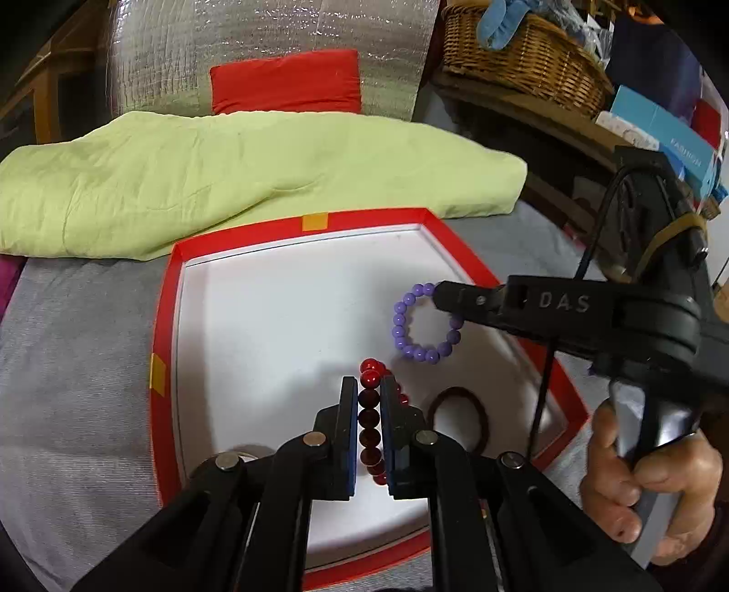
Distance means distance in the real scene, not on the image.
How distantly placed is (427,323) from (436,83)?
890 millimetres

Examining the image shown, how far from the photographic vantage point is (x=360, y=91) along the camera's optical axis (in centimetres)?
60.7

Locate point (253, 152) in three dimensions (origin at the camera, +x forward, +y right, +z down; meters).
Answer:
(0.255, -0.123, -0.177)

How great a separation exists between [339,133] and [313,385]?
0.32m

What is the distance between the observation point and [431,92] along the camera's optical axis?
2.350 feet

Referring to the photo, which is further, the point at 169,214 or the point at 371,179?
the point at 371,179

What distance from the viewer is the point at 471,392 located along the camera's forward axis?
0.18 meters

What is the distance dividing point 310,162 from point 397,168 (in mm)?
107

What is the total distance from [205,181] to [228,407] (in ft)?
0.74

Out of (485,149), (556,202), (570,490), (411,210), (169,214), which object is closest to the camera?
(570,490)

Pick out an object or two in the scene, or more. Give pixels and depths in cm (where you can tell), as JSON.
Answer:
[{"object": "grey cloth", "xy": [77, 364]}, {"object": "silver bangle", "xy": [248, 453]}, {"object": "red bracelet", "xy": [370, 378]}, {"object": "purple bracelet", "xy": [421, 324]}, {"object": "green quilt", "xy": [228, 178], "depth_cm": 24.1}, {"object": "red tray", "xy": [161, 319], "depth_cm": 15.9}]

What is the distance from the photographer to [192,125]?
1.037 ft

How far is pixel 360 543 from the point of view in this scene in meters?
0.11

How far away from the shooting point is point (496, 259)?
0.31 metres

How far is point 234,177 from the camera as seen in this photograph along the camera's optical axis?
0.24m

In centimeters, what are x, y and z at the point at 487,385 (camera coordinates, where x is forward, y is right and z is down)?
(18.4, 8.9, 5.3)

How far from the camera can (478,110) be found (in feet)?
2.50

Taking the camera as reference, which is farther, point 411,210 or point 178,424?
point 411,210
